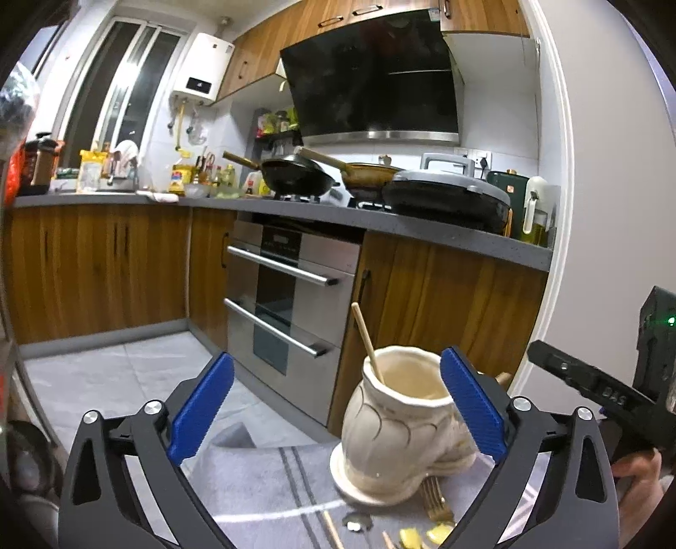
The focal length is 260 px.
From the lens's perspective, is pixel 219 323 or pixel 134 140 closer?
pixel 219 323

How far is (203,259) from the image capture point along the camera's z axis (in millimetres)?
1149

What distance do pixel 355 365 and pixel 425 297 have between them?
10.71 inches

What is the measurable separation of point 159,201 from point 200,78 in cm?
103.8

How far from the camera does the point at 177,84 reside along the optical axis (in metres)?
1.104

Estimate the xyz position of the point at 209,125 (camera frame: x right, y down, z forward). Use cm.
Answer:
(-96.7, -116.0, 154.1)

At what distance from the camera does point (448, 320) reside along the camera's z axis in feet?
1.710

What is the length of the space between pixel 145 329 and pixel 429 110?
177.6 cm

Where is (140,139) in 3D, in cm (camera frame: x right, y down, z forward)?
(-139.7, -99.4, 124.4)

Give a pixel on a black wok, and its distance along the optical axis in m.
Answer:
[296, 180], 1.100 m

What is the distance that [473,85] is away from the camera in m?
0.831

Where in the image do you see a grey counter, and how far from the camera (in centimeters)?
[423, 235], 51.6 centimeters

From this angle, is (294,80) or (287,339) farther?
(294,80)

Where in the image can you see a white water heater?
[203,70]

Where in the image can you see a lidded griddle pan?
(448, 199)

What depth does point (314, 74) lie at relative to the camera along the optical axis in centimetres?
102.5

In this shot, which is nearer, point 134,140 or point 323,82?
point 323,82

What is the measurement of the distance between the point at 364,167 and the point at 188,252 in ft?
3.417

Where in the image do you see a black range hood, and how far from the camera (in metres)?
[372,76], 0.898 metres

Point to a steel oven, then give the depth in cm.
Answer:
(292,287), 79.1 cm

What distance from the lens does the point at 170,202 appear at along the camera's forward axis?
107.3 cm

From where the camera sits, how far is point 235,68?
1.255 meters

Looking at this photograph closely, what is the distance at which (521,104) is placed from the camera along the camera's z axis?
28.42 inches
